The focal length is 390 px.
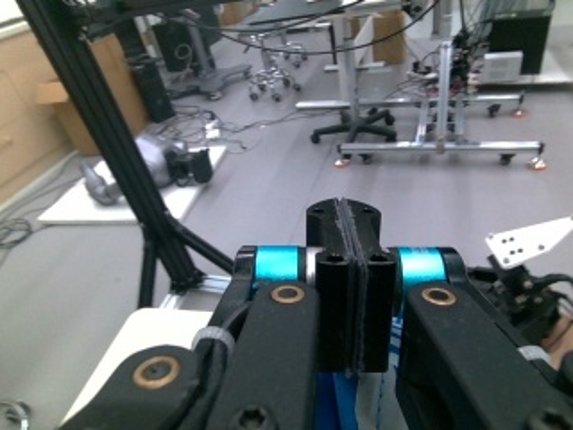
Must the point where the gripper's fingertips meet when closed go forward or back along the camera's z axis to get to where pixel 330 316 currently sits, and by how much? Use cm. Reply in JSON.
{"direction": "back", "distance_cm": 2.5}

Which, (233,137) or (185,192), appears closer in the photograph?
(185,192)

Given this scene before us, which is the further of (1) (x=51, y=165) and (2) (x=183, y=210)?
(1) (x=51, y=165)

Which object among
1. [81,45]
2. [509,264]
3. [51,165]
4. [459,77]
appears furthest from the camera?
[51,165]

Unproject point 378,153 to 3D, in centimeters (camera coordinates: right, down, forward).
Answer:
(46.3, -31.0, 193.0)

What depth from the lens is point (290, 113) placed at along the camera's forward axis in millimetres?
2653

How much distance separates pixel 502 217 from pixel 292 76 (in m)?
2.20

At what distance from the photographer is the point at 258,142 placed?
240.4 cm

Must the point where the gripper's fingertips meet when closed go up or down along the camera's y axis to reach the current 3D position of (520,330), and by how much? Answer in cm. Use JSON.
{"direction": "down", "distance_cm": 9.5}

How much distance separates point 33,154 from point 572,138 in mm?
3164

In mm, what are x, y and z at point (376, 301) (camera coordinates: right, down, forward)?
(20, 19, 86)

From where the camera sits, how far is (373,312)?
0.09 m

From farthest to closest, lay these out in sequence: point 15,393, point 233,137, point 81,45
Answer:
point 233,137, point 15,393, point 81,45

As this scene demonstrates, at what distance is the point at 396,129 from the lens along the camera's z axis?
2.15 m

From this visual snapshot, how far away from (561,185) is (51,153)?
3033 millimetres

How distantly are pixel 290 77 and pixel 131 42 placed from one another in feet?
4.05

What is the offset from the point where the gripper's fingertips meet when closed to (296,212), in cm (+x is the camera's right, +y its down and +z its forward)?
(3.2, -2.0, 166.5)

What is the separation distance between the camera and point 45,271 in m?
1.85

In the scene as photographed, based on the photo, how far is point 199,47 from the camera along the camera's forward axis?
3351mm

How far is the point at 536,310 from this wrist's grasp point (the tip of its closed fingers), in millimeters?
314

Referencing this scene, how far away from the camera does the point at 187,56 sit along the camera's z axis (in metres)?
3.41

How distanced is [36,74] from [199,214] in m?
1.69

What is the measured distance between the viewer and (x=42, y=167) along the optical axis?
2.70 m

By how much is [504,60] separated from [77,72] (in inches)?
84.03

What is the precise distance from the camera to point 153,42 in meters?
3.49

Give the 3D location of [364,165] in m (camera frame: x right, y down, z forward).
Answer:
(0.397, -0.250, 1.959)

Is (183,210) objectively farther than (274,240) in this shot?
Yes
